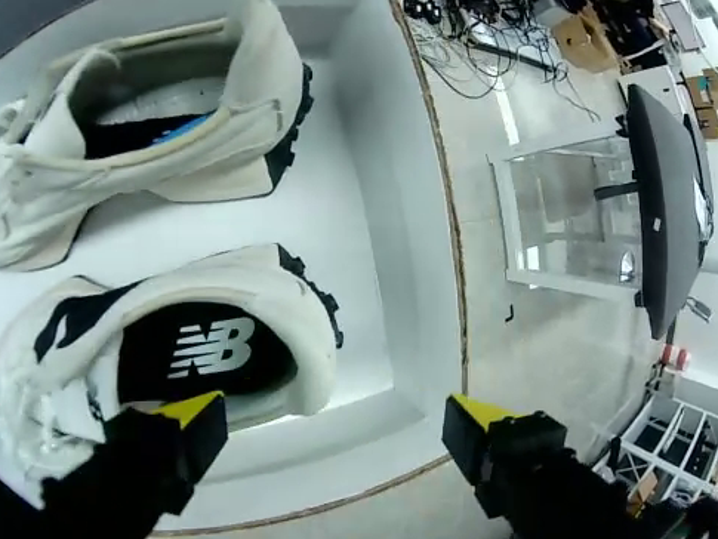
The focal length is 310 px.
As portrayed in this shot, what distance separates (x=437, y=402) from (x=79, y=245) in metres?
0.272

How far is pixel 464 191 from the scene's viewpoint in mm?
1175

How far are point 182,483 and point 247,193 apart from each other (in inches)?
6.87

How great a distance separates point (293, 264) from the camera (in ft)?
0.647

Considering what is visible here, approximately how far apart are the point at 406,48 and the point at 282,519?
0.245 m

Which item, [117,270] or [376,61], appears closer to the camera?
[376,61]

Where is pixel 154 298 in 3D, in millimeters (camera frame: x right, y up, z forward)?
(-82, -11, 106)

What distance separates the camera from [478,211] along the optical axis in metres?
1.207

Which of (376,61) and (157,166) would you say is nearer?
(157,166)

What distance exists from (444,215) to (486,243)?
120.8 centimetres

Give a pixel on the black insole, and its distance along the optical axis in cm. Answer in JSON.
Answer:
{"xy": [207, 348], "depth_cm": 15.6}

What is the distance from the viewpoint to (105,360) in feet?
0.314

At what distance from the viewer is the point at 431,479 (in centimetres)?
129.4

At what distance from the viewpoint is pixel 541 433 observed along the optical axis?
63 mm

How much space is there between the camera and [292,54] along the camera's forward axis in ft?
0.353

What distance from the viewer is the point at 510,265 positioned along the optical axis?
4.156ft

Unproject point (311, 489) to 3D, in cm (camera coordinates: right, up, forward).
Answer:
(-2.4, -12.4, 14.3)

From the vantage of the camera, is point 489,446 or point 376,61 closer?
point 489,446
